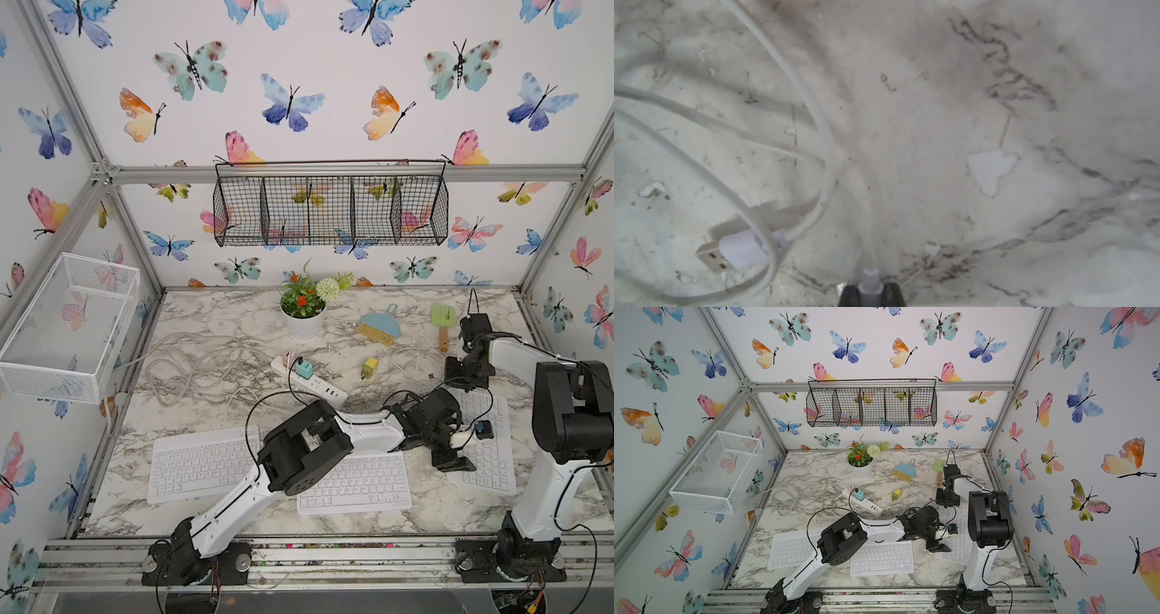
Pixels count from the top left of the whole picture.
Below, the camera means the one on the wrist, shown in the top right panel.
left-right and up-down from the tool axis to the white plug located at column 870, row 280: 0.1 inches right, 0.3 inches up
